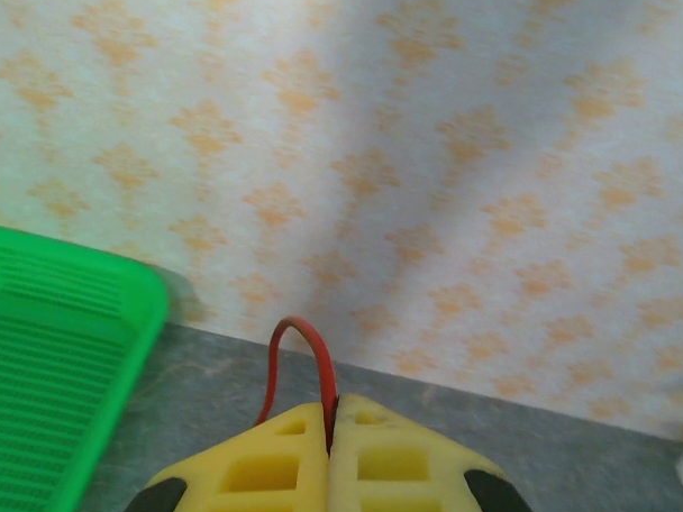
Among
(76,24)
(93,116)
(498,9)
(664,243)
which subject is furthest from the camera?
(664,243)

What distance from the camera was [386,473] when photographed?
72 mm

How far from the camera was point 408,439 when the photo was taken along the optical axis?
2.84 inches

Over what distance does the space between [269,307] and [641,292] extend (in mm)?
404

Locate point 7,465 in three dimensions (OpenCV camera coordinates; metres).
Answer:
(-0.312, 0.196, 0.401)

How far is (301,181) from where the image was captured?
402mm

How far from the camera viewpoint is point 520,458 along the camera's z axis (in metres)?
0.56

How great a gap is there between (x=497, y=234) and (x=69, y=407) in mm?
469

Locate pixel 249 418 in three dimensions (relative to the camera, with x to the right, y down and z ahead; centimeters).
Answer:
(-10.5, 18.5, 50.0)

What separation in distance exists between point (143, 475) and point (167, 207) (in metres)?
0.27

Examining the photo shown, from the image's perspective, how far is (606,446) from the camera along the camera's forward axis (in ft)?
1.99

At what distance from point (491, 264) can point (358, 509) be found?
0.42 meters

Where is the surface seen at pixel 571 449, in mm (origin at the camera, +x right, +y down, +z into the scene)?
(305, 257, 587)

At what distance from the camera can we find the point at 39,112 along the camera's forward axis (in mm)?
374

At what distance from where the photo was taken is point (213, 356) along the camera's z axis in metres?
0.54

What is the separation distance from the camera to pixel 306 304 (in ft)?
1.70

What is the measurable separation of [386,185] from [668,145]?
22.3cm

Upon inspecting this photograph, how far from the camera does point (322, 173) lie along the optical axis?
1.294 feet

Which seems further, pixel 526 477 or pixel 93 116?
pixel 526 477

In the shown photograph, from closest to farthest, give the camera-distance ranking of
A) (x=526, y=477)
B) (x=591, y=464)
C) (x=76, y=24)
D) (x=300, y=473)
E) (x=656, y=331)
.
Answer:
(x=300, y=473)
(x=76, y=24)
(x=656, y=331)
(x=526, y=477)
(x=591, y=464)

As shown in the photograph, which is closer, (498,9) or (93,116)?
(498,9)

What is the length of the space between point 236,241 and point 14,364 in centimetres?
27.7

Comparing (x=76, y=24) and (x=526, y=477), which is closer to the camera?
(x=76, y=24)
